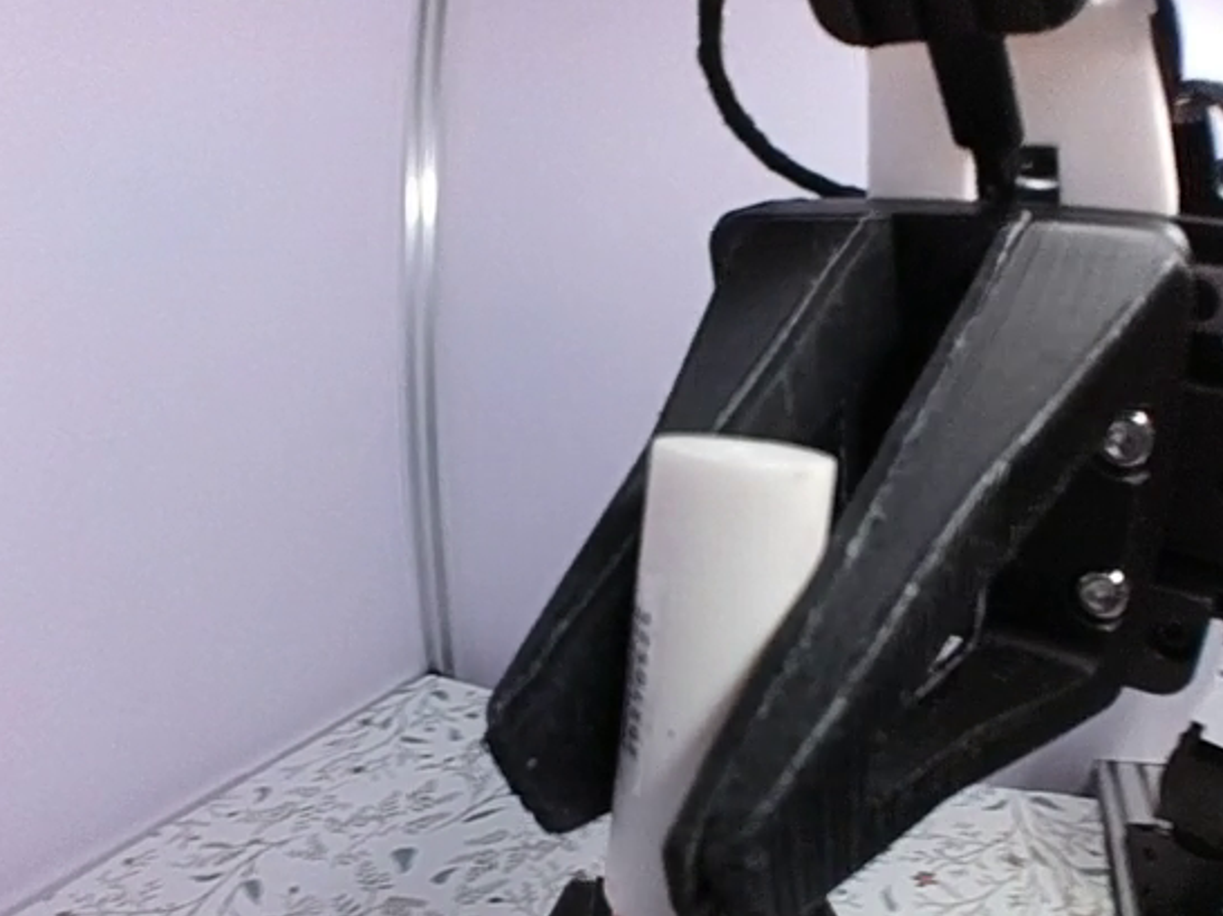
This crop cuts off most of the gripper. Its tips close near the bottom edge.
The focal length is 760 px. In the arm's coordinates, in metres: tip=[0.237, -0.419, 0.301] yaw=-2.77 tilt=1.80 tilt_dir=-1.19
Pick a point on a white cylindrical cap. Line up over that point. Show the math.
White cylindrical cap: pixel (735, 507)
Spot straight below the gripper: (689, 911)
Gap right in the image ~ 0.002 m
Gap up in the image ~ -0.024 m (as if seen from straight overhead; perspective puts the point's pixel above the landing spot)
Image right, in the arm's axes = (cos(yaw), sin(yaw)) = (cos(-2.77), sin(-2.77)) = (-0.932, -0.363)
Image up, in the arm's axes = (-sin(yaw), cos(yaw)) = (0.363, -0.932)
Move = gap right * image right + gap up * image up = 0.002 * (-0.932, -0.363) + (-0.024) * (0.363, -0.932) = (-0.011, 0.022) m
Target = tip + move = (0.237, -0.419) + (-0.011, 0.022) = (0.226, -0.397) m
Length of the move = sqrt((-0.011)**2 + 0.022**2) = 0.025 m
Lined up to begin with (within 0.02 m)? 0.025 >= 0.02, so no
